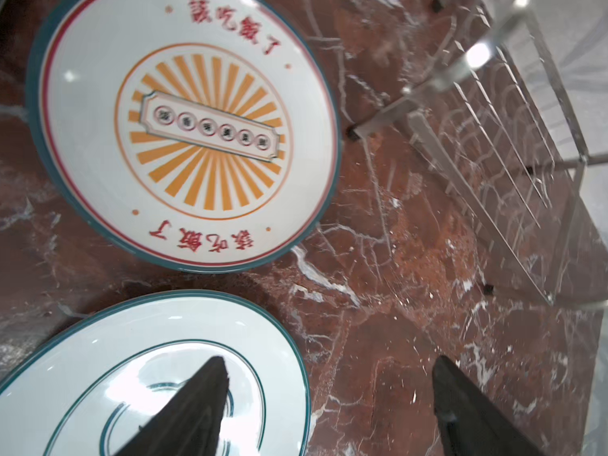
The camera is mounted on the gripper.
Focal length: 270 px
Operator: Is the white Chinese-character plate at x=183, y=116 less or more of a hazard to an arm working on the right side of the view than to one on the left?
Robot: less
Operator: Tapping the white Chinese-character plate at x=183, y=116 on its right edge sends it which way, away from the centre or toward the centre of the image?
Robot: away from the centre
